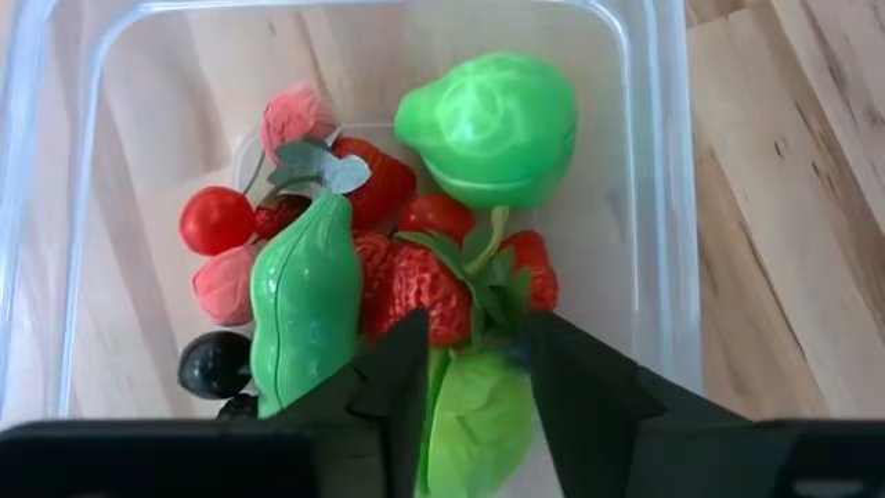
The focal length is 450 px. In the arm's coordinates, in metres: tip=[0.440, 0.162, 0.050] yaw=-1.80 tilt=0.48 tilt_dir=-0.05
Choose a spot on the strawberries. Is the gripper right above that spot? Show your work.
Strawberries: pixel (414, 282)
Where the gripper would land: (487, 329)
Gap right in the image ~ -0.020 m
Gap up in the image ~ 0.013 m
Image right, in the arm's axes = (cos(yaw), sin(yaw)) = (cos(-1.80), sin(-1.80)) = (-0.227, -0.974)
Image up, in the arm's axes = (-sin(yaw), cos(yaw)) = (0.974, -0.227)
Move = gap right * image right + gap up * image up = -0.020 * (-0.227, -0.974) + 0.013 * (0.974, -0.227) = (0.017, 0.017) m
Target = tip + move = (0.440, 0.162) + (0.017, 0.017) = (0.457, 0.179) m
Length of the move = sqrt(0.017**2 + 0.017**2) = 0.024 m
Lined up (within 0.02 m)? 0.024 >= 0.02, so no
